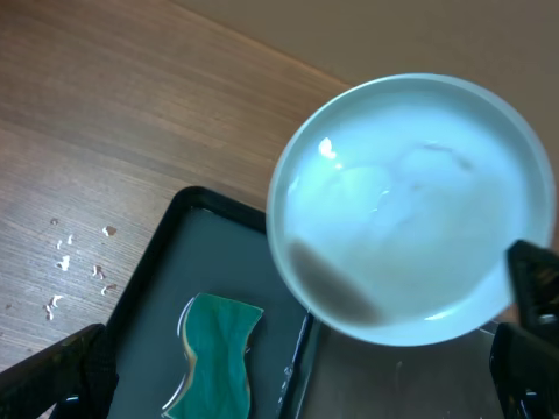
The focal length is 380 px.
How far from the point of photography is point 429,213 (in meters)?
0.260

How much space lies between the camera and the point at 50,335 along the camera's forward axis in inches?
14.11

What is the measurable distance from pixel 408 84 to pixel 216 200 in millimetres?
254

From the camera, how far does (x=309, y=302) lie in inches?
9.99

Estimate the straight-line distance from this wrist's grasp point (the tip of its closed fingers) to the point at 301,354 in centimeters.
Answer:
31.6

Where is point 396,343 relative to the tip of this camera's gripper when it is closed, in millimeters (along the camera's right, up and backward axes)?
(75, -59, -159)

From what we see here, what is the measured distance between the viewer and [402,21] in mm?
459

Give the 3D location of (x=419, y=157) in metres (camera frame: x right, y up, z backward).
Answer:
(0.097, 0.036, -0.254)

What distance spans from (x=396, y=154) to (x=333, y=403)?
0.267m

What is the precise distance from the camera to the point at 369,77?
0.544m

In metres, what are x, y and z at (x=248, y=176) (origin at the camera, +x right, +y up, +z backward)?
(-0.037, 0.041, -0.467)

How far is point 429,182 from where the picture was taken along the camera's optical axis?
25.7cm

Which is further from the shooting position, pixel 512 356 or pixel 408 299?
pixel 408 299

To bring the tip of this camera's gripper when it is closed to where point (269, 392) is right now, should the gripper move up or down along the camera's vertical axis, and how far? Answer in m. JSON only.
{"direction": "down", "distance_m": 0.146}

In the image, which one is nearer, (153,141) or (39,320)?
(39,320)

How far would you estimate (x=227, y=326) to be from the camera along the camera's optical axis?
0.367 meters

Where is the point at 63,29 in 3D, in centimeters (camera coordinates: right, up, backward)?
(-27.6, 23.1, -49.8)

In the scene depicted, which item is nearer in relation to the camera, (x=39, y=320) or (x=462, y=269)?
(x=462, y=269)

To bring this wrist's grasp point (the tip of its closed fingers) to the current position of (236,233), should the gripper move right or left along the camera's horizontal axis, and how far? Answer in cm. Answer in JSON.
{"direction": "left", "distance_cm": 5.2}

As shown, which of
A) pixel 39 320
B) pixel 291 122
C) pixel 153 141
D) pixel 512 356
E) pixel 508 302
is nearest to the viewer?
pixel 512 356

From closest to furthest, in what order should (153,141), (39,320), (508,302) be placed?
1. (508,302)
2. (39,320)
3. (153,141)

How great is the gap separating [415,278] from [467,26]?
342mm

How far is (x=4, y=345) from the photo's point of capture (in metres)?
0.349

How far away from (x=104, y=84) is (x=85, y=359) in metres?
0.466

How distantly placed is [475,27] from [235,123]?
0.314 meters

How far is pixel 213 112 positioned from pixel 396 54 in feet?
0.839

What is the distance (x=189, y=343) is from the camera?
1.166 ft
